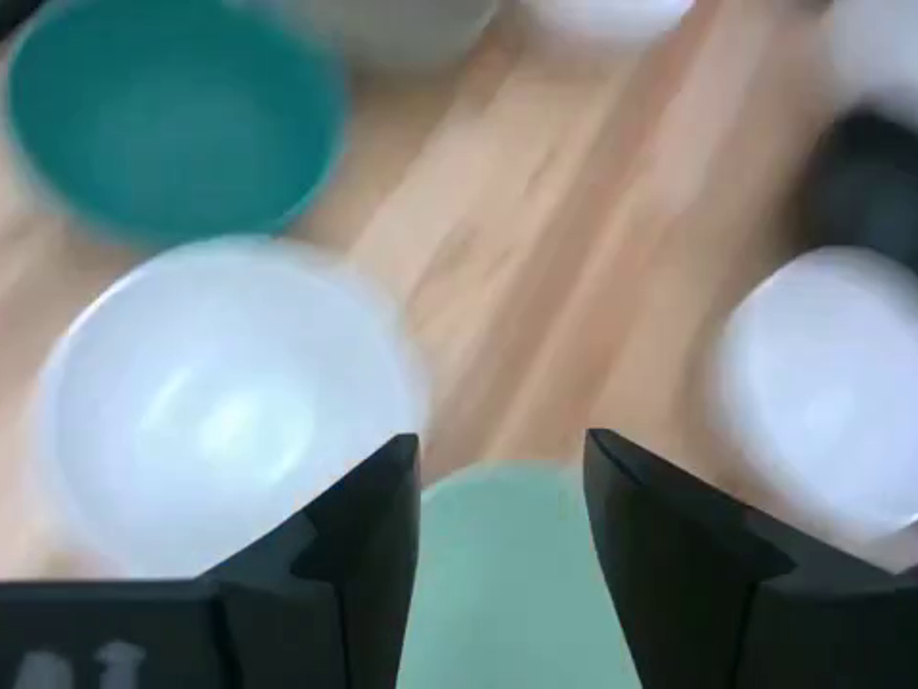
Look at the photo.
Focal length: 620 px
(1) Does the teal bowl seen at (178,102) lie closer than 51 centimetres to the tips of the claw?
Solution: Yes
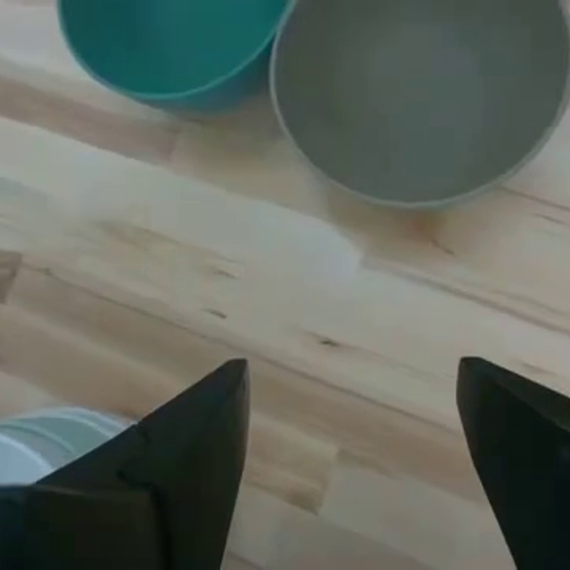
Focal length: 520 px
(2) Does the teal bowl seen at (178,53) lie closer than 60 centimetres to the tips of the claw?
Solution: Yes
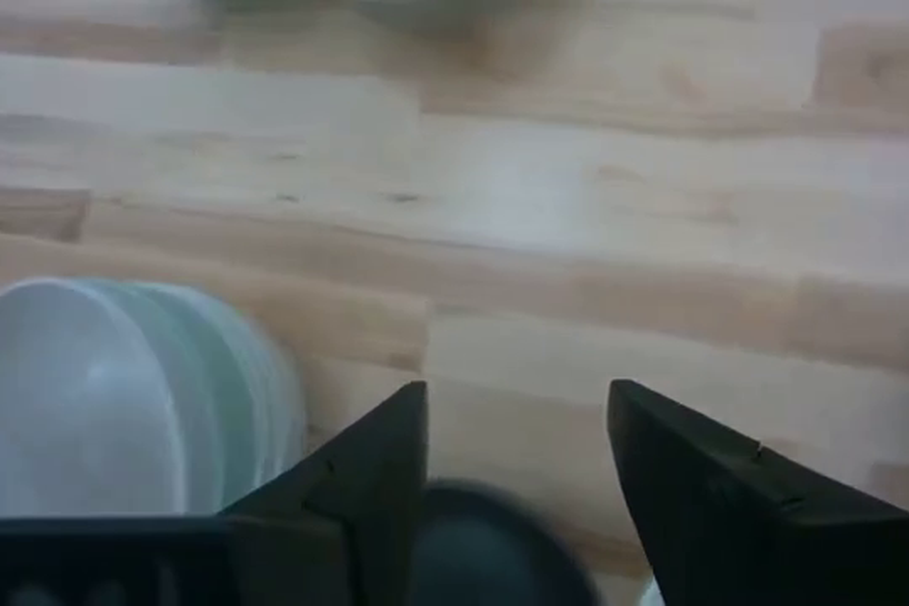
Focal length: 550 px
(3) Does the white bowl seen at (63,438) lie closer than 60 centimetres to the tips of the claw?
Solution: Yes
